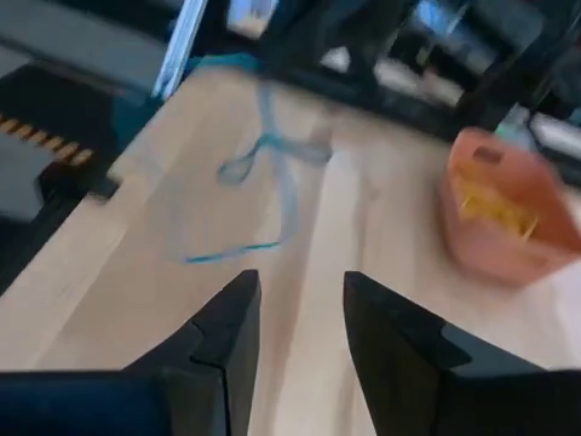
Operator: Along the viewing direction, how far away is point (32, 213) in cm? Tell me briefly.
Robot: Somewhere near 26.8cm.
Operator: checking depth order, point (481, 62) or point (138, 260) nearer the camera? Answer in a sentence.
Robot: Point (481, 62) is closest.
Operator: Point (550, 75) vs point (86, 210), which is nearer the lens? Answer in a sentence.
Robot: It's point (86, 210).
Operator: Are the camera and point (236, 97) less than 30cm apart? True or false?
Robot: False.
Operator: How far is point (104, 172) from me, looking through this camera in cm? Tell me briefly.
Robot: Around 31.2cm.
